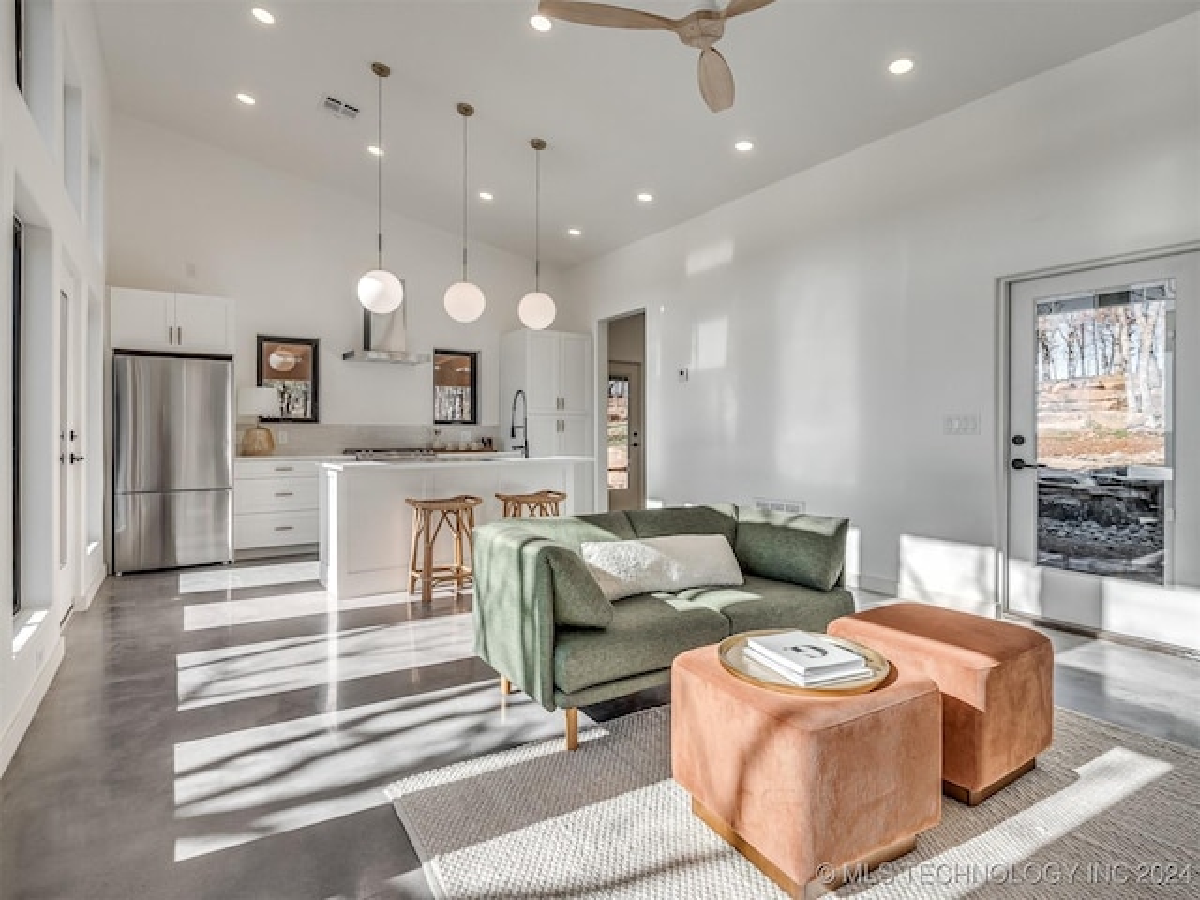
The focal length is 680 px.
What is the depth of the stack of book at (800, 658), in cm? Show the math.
Edge pixels: (744, 644), (871, 675)
Physical size: about 37.4 cm
Apparent size = sqrt((871 - 744)^2 + (675 - 644)^2) = 131 px
Depth = focal length * physical size / apparent size = 680 * 37.4 / 131 = 194.1 cm
